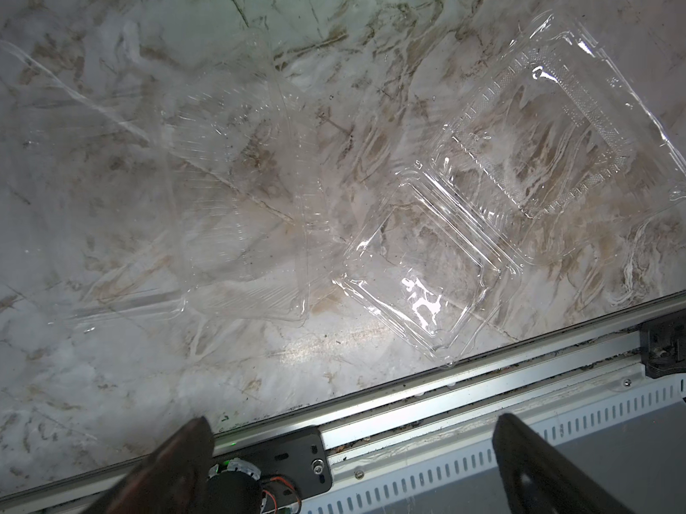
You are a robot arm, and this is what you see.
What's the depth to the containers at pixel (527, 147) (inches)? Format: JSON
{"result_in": 12.1}
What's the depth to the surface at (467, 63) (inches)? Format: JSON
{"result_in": 11.6}
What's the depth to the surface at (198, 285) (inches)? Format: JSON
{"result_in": 11.3}
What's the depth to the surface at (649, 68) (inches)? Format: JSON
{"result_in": 12.4}
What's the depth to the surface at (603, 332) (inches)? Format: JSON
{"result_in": 13.4}
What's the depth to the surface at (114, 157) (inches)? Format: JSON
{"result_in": 10.6}
